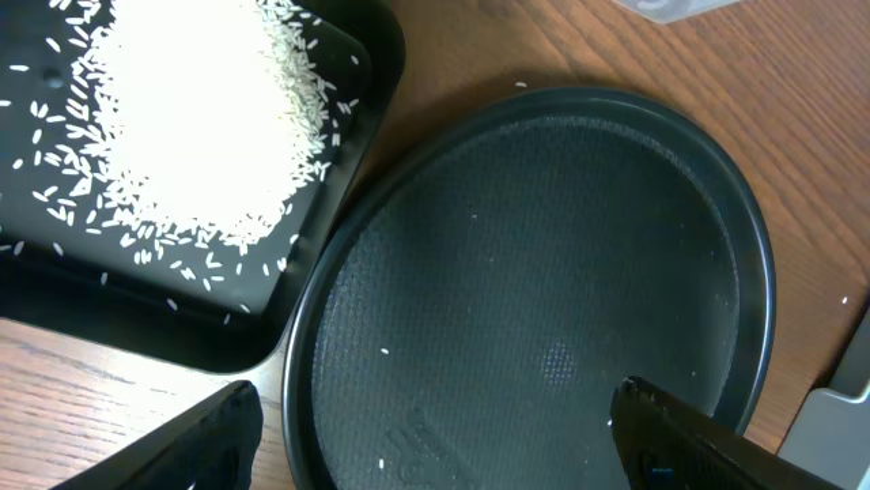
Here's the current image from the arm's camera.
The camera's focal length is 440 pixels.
I need to move sideways to line up with the black tray at (56,298), and the move is 17.6 centimetres to the left.
The fingertips would draw even with the black tray at (56,298) after a forward move of 9.9 centimetres.
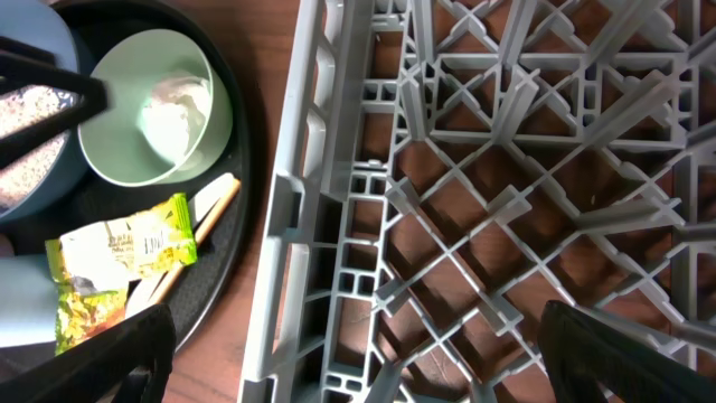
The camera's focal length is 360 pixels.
I need to move sideways to line up with the bowl at (158,54), and the move is 15.5 centimetres to the left.
The fingertips would draw even with the bowl at (158,54) after a forward move of 23.0 centimetres.
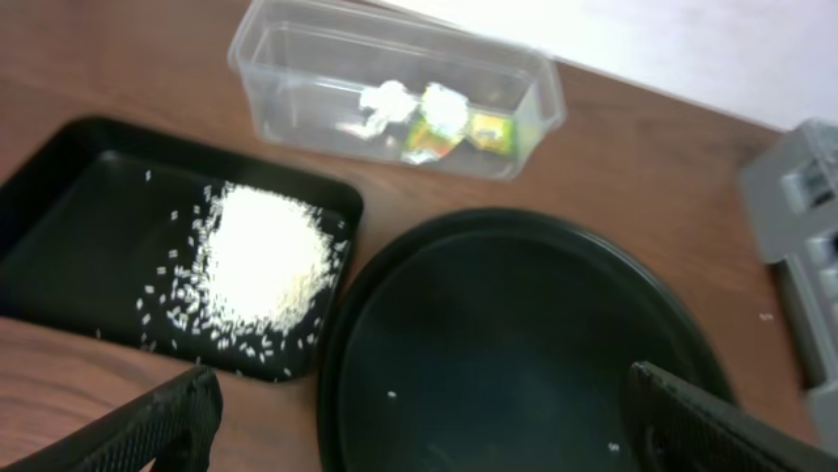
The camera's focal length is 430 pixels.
I need to move sideways to line up with the black tray at (502,316), and the move is 7.3 centimetres to the right.
The fingertips would draw even with the black tray at (502,316) after a forward move of 24.8 centimetres.
